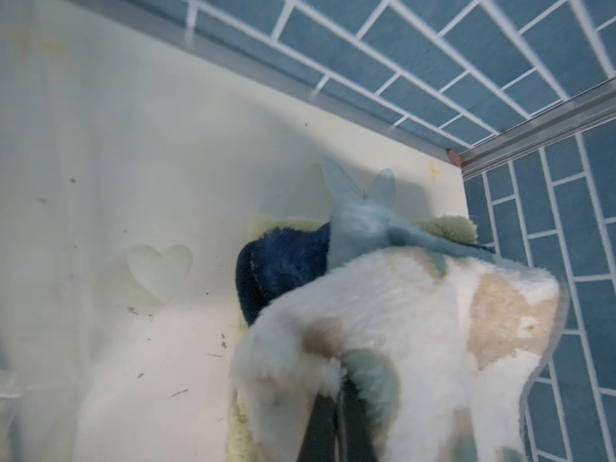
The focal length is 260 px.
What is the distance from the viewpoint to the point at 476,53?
249 millimetres

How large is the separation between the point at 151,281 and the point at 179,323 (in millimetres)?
29

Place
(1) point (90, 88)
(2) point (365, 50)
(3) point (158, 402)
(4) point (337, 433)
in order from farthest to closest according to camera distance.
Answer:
(2) point (365, 50)
(1) point (90, 88)
(3) point (158, 402)
(4) point (337, 433)

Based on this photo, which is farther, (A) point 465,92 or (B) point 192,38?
(A) point 465,92

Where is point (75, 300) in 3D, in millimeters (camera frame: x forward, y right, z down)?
(145, -121, 34)

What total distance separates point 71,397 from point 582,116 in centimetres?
54.0

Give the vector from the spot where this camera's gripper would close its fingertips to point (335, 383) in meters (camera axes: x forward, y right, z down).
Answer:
(-0.008, 0.001, -0.005)

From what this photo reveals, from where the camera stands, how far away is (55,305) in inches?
5.57

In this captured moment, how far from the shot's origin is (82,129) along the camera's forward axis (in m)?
0.17

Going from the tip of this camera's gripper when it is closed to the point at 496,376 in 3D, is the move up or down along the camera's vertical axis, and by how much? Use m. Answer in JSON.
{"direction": "down", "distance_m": 0.048}

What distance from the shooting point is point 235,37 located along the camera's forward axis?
0.23 meters

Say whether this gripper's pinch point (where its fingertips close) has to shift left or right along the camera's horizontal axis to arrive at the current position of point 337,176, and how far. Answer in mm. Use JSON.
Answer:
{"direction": "right", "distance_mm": 23}

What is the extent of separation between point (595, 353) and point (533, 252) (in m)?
0.13

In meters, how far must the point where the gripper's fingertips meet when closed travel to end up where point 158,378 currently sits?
0.12

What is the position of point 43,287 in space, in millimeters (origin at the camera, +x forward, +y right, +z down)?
(141, -132, 27)

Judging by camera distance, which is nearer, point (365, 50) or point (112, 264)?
point (112, 264)

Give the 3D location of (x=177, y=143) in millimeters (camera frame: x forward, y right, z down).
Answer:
(194, -91, -58)

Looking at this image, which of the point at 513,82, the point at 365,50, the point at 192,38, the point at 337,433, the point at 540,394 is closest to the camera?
the point at 337,433

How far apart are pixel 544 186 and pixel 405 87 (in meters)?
0.26

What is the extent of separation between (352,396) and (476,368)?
14.7 cm

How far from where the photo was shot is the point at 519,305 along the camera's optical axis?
16.9 centimetres

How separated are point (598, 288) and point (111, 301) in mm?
496

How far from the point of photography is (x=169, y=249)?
17.4cm

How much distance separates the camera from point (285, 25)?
8.75 inches

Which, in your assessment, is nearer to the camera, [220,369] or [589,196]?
[220,369]

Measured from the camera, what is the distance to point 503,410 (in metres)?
0.18

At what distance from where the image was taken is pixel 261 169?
224 millimetres
